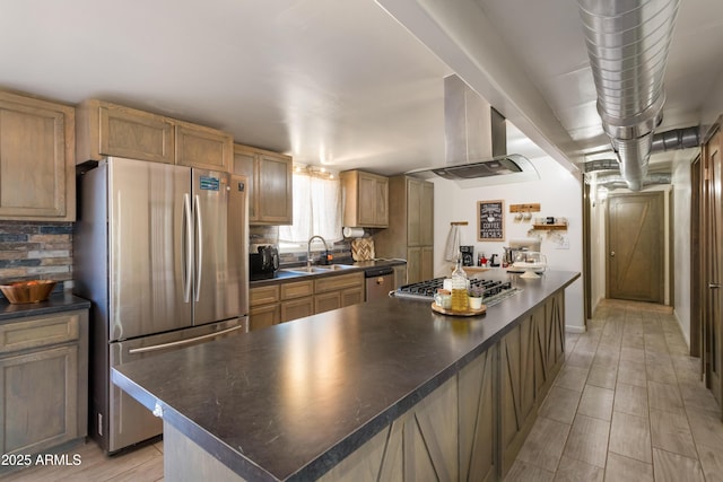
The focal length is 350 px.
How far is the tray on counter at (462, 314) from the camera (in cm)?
187.2
